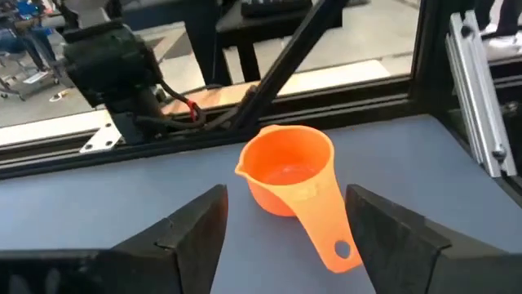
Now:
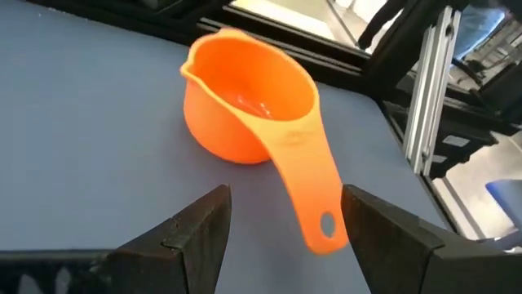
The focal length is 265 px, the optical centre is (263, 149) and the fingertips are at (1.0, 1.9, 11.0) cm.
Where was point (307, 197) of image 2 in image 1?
[322, 233]
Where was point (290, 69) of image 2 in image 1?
[315, 136]
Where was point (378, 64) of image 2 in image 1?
[419, 82]
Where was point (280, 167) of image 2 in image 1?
[299, 218]
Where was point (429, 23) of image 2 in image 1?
[444, 33]
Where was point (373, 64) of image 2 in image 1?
[415, 85]
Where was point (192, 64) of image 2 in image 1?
[241, 164]
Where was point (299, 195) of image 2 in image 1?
[315, 233]
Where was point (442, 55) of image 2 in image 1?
[468, 56]
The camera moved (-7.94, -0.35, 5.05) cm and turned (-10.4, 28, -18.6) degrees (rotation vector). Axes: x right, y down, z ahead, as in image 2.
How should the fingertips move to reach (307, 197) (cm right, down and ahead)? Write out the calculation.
Match in image 1: (322, 233)
Lens distortion: small
Without the rotation = (322, 233) rotated by (10.4, -28, 18.6) degrees = (170, 177)
Shift in x = 170 - 307 = -137 px
Pixels from centre = 170 - 263 = -93 px
Depth = (focal length * move right - pixels from centre * move ahead) / shift = (265 * (-7.94) - (-93) * 5.05) / (-137) = (-2104.1 - (-469.65)) / (-137) = -1634.45 / (-137) = 11.9 cm
Right of the camera = (x - centre x) * depth / focal length = (307 - 263) * 11.9 / 265 = 2.0 cm
Down from the camera = (y - centre y) * depth / focal length = (197 - 149) * 11.9 / 265 = 2.2 cm
From the fingertips = (right, down, depth) - fingertips = (2.0, 2.2, 11.9) - (1.0, 1.9, 11.0) = (1.0, 0.3, 0.9) cm
Between the fingers? maybe
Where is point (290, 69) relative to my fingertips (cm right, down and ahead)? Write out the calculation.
Match in image 1: (315, 136)
Lens distortion: small
Without the rotation = (315, 136) rotated by (10.4, -28, 18.6) degrees = (194, 82)
Shift in x = 194 - 290 = -96 px
Pixels from centre = 194 - 263 = -69 px
Depth = (focal length * move right - pixels from centre * move ahead) / shift = (265 * (-7.94) - (-69) * 5.05) / (-96) = (-2104.1 - (-348.45)) / (-96) = -1755.65 / (-96) = 18.3 cm
Right of the camera = (x - centre x) * depth / focal length = (290 - 263) * 18.3 / 265 = 1.9 cm
Down from the camera = (y - centre y) * depth / focal length = (69 - 149) * 18.3 / 265 = -5.5 cm
From the fingertips = (right, down, depth) - fingertips = (1.9, -5.5, 18.3) - (1.0, 1.9, 11.0) = (0.9, -7.4, 7.3) cm
Between the fingers? no
